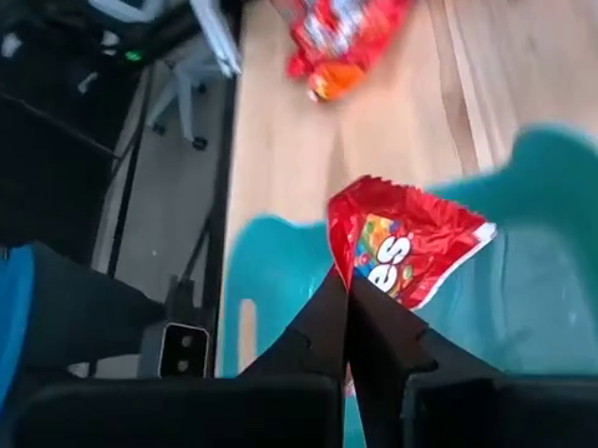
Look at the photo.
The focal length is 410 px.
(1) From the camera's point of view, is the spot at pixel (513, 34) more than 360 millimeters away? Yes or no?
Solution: No
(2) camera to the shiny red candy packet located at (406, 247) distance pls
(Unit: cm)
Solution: Approx. 12.0 centimeters
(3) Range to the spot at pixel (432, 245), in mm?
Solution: Approx. 121 millimeters
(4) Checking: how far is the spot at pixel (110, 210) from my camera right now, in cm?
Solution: Approx. 210.1 centimeters
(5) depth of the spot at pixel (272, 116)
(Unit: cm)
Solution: Approx. 40.5 centimeters
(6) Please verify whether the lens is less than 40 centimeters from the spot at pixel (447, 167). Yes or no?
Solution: Yes
